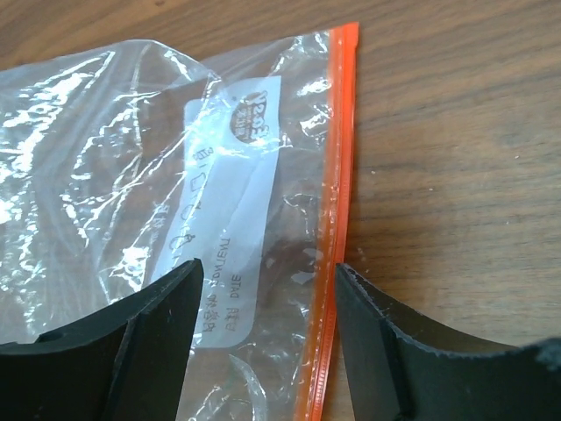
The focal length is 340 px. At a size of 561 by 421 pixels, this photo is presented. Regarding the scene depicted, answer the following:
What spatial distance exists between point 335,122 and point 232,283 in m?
0.099

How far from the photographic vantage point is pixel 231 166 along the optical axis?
7.04 inches

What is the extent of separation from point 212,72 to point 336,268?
119mm

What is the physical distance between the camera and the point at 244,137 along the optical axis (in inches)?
6.90

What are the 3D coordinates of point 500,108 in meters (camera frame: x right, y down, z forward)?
(0.086, -0.042, 0.136)

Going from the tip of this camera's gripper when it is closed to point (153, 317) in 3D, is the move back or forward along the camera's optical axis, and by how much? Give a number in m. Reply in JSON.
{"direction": "back", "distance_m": 0.056}

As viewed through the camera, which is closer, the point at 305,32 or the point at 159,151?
the point at 305,32

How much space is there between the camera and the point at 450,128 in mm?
143

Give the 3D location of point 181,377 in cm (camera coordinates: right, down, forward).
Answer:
(-3.7, 5.8, 12.1)

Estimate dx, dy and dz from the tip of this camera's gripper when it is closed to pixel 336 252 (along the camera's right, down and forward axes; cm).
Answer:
(3.2, -0.6, 1.5)

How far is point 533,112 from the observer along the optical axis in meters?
0.132

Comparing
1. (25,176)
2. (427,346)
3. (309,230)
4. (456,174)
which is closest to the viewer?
(427,346)

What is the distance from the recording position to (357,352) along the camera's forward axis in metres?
0.100

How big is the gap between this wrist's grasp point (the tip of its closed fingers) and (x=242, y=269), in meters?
0.038

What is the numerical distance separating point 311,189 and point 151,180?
0.317 ft

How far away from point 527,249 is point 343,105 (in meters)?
0.098

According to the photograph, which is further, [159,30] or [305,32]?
[159,30]

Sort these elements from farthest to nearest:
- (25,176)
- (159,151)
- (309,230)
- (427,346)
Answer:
(25,176) > (159,151) > (309,230) > (427,346)

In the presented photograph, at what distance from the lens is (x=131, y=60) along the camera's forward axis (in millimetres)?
194

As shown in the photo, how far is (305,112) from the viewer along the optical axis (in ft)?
0.535

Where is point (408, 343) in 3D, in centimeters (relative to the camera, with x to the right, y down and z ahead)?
(2.5, 2.7, 7.0)

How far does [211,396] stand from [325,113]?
0.170m

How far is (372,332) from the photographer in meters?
0.086

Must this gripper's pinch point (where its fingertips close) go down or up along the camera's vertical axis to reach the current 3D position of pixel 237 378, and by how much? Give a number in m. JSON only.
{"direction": "down", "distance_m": 0.068}

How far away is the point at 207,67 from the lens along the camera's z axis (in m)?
0.179

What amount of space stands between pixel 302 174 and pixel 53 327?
0.659 feet

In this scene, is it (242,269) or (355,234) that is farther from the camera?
(242,269)
